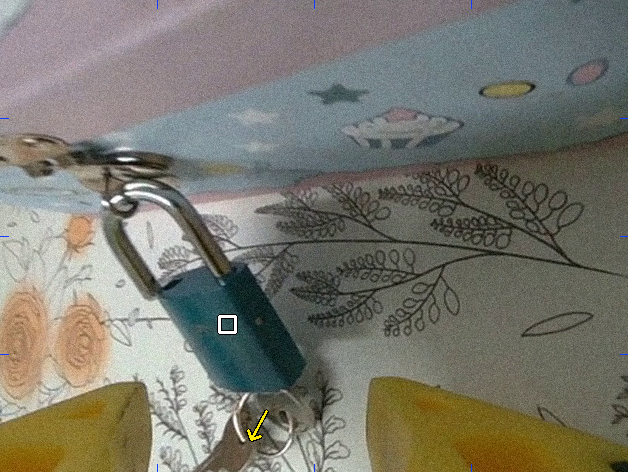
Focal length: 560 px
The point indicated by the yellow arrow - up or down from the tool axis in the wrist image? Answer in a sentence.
The gripper should go down.
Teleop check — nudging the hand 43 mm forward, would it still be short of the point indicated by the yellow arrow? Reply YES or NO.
NO
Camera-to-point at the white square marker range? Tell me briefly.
103 mm, roughly.
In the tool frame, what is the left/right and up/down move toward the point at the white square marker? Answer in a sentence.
Move 6 mm to the left and 6 mm up.
